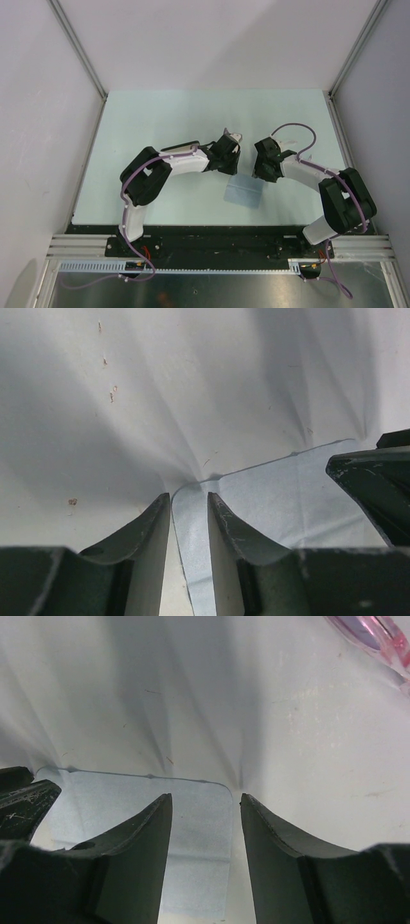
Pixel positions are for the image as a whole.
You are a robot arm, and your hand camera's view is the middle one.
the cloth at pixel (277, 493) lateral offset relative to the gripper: Right 2.3 in
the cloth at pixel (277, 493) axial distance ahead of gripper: 0.5 in
